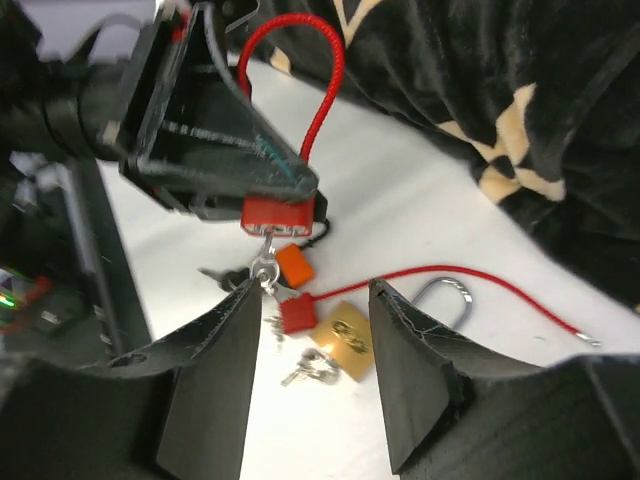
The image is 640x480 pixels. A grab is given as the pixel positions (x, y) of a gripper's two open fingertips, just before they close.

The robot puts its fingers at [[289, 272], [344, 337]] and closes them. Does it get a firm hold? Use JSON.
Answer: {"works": false, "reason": "too_narrow"}

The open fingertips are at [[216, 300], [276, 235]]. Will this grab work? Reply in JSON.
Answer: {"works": false, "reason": "slips"}

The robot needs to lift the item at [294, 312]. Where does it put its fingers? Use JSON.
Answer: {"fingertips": [[275, 331], [327, 274]]}

